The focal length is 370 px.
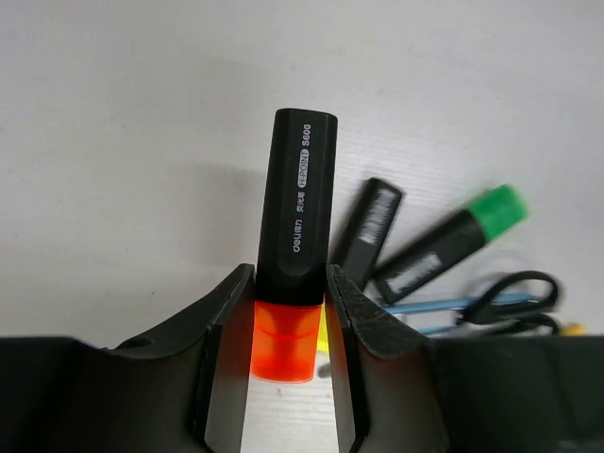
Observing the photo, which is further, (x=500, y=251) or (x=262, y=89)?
(x=500, y=251)

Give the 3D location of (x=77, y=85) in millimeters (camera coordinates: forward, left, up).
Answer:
(197, 122, 79)

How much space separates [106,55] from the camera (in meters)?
0.199

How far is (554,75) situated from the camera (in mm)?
243

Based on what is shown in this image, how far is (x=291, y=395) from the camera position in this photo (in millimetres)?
219

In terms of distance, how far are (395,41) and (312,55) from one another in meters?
0.053

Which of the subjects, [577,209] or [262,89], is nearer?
[262,89]

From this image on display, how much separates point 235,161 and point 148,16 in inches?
3.64

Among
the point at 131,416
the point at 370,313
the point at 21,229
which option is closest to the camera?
the point at 131,416

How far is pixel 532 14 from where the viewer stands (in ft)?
0.788

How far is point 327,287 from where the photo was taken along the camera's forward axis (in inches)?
4.89

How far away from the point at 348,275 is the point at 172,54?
0.158 m

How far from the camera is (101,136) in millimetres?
199

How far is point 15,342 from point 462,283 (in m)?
0.239

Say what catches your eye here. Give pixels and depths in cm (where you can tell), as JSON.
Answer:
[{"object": "clear-blue pen", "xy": [429, 306]}, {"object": "orange highlighter", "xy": [294, 202], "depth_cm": 13.3}, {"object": "green highlighter", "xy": [453, 243], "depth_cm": 21.8}]

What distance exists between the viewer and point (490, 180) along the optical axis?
0.237 metres

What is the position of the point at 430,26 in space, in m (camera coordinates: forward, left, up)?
(0.229, -0.079, 0.128)

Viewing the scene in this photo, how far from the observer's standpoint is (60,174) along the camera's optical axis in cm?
19.6
